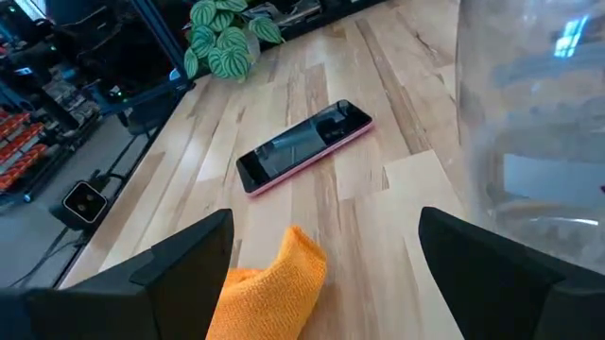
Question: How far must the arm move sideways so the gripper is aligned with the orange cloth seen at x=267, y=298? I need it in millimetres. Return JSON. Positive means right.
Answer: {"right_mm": -30}

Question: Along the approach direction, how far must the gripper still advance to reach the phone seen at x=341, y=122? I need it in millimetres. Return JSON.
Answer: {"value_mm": 250}

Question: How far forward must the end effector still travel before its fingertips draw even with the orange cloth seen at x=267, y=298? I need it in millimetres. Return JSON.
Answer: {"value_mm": 46}

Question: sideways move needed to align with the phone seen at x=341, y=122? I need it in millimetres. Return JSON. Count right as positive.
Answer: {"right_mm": 35}

